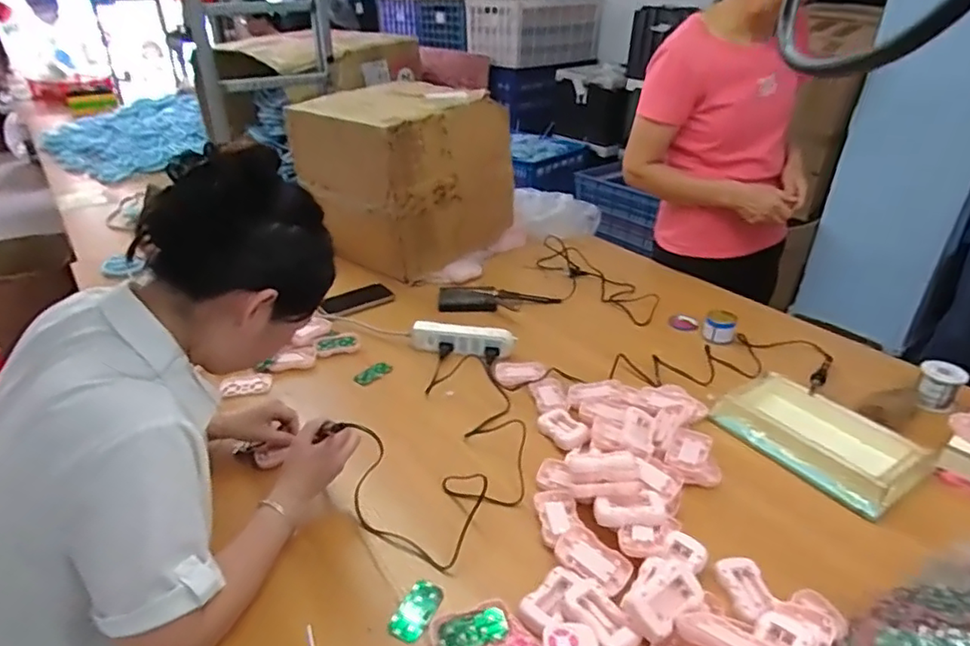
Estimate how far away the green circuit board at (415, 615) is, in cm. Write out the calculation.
Endpoints: (433, 583), (398, 639)
Physical size ≈ 7.7 cm
Apparent size = √((433 − 398)² + (639 − 583)²) = 66 px
Focal length ≈ 590 px
Depth = focal length × physical size ÷ apparent size = 590 × 7.7 ÷ 66 = 68.8 cm
